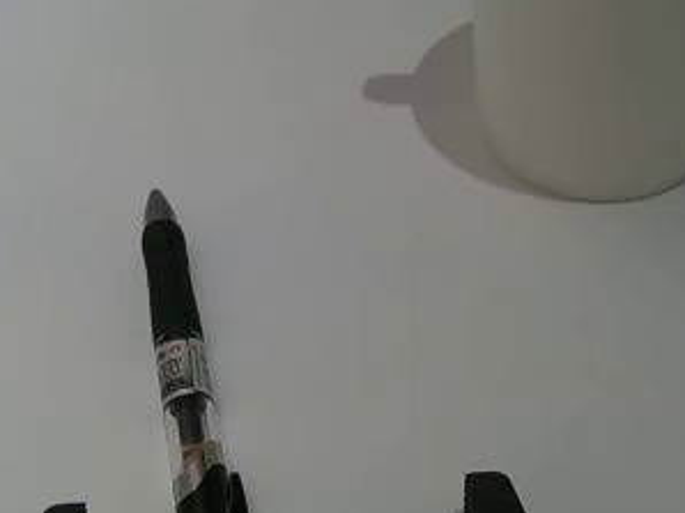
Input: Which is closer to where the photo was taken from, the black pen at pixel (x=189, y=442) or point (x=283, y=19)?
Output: black pen at pixel (x=189, y=442)
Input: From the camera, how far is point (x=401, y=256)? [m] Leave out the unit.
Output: 0.25
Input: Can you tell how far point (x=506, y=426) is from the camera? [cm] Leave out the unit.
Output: 22
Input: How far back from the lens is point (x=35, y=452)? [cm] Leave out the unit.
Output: 21
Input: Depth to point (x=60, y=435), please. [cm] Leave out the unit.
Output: 22
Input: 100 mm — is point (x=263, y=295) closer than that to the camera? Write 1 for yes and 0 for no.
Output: 0
